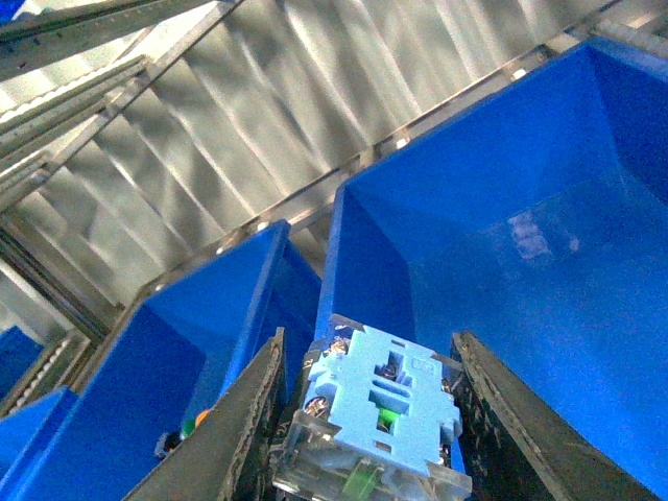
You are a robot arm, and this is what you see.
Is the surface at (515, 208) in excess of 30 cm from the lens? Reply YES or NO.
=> YES.
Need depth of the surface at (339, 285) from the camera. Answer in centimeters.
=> Depth: 43.7 cm.
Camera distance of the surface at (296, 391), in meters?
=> 0.083 m or so.
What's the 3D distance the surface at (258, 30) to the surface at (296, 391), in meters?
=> The distance is about 1.143 m.
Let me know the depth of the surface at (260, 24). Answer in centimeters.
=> 103.3 cm or so.
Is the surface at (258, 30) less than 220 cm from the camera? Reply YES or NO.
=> YES.
